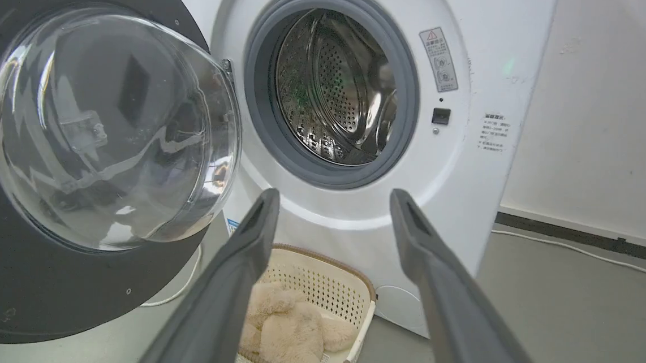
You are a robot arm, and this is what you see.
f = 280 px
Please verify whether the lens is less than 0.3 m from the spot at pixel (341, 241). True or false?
false

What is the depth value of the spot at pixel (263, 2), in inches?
roughly 18.0 in

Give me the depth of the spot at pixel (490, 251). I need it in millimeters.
roughly 813 mm

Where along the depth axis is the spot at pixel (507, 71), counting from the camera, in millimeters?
roughly 307 mm

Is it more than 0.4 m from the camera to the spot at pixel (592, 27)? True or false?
true

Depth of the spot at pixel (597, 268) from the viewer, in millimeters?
roughly 731 mm

